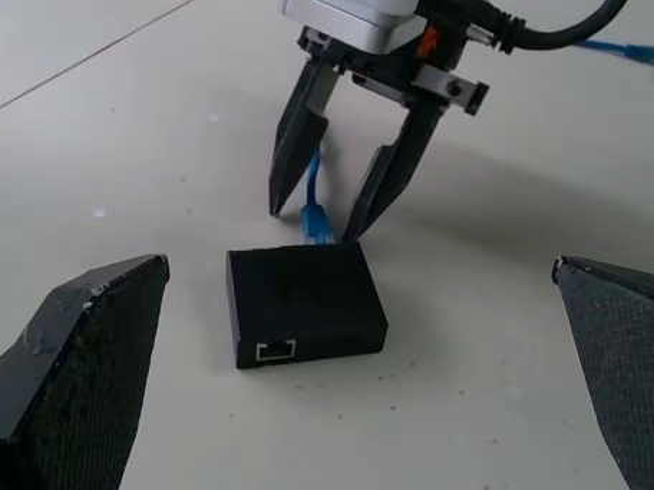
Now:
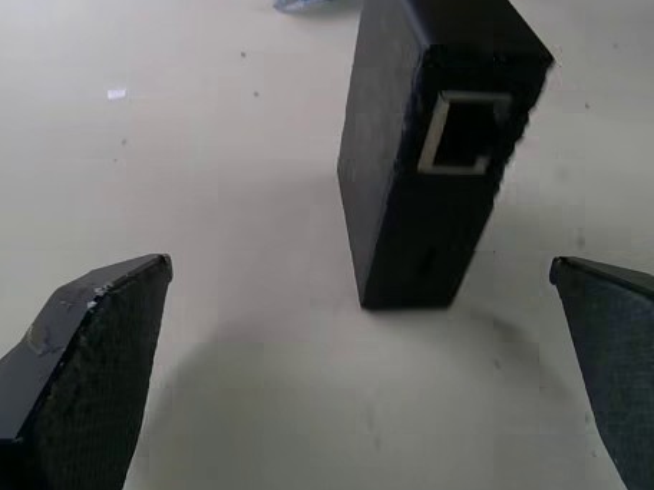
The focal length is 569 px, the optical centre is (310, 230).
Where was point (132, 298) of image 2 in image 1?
on the gripper
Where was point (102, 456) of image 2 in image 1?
on the gripper
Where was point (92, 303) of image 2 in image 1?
on the gripper
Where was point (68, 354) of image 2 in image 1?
on the gripper
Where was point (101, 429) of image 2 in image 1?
on the gripper
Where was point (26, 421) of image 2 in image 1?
on the gripper
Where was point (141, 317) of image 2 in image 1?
on the gripper
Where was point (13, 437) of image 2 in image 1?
on the gripper
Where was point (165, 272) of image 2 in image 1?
on the gripper
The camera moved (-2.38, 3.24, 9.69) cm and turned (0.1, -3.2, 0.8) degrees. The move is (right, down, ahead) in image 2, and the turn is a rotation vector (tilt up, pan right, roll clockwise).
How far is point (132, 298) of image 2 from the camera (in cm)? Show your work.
In image 1: it moves with the camera, so can't triangulate
Depth ≈ 8.3 cm
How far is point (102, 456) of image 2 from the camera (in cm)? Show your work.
In image 1: it moves with the camera, so can't triangulate
Depth ≈ 7.2 cm
